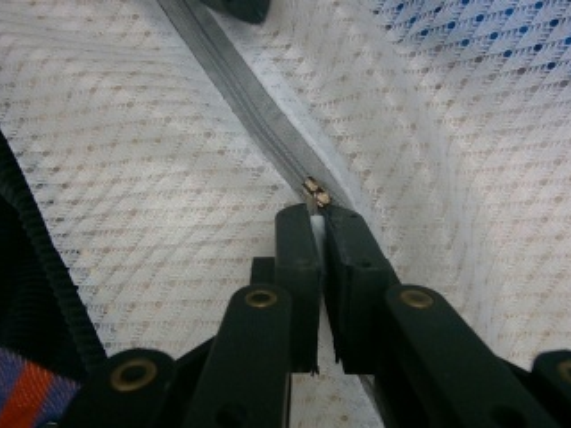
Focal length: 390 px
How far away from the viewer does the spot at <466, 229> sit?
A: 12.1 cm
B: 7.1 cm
A: 12.1 cm

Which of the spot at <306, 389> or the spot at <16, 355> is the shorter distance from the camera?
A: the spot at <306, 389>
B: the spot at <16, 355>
A: the spot at <306, 389>

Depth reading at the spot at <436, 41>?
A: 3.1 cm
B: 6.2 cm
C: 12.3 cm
C: 12.3 cm

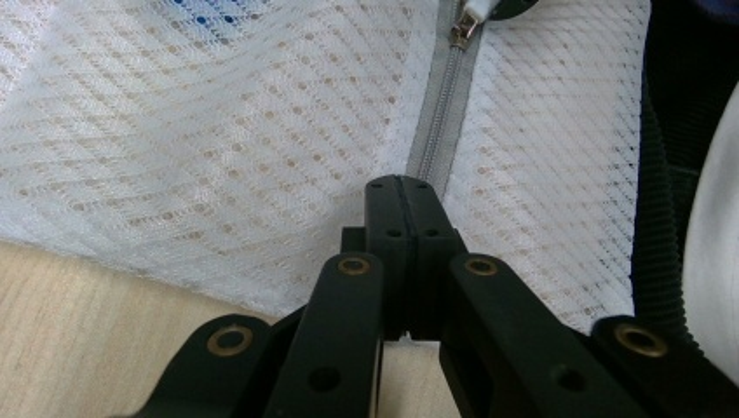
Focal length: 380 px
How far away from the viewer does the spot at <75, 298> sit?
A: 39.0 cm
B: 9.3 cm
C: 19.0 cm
B: 9.3 cm

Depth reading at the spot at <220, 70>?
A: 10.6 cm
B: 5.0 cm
A: 10.6 cm

